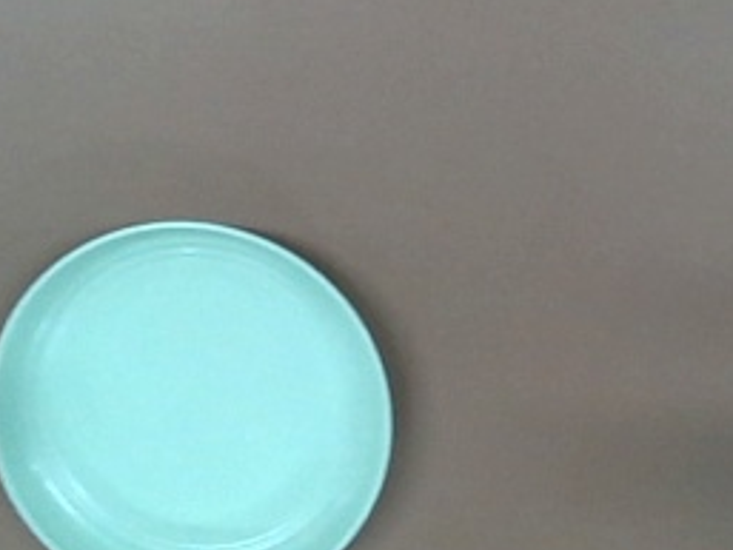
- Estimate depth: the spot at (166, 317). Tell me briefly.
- Close to 55.6 cm.
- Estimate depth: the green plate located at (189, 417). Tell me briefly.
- Close to 56.8 cm.
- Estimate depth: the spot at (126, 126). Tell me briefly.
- Close to 54.4 cm.
